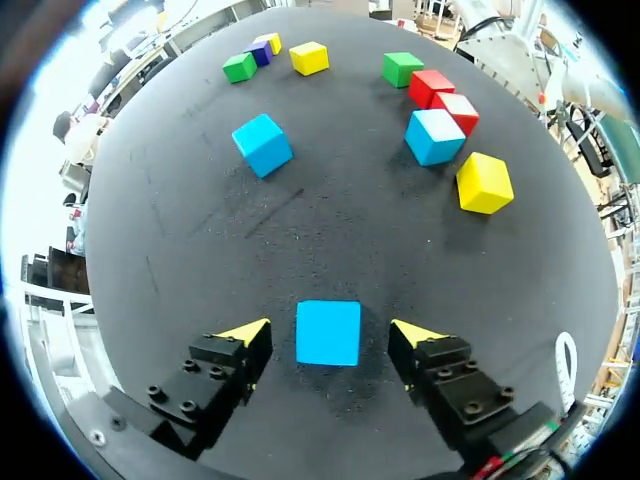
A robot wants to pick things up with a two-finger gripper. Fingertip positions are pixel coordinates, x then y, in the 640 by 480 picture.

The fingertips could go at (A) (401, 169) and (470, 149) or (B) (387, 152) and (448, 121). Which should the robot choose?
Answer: A

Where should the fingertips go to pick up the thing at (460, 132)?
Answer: [[393, 145], [464, 148]]

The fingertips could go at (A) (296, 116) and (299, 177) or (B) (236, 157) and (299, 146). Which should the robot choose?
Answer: B

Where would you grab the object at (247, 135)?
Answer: [[238, 171], [294, 133]]

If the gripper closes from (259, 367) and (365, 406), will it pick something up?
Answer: No

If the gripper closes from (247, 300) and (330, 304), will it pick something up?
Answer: No

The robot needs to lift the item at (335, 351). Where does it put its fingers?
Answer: [[286, 323], [376, 325]]

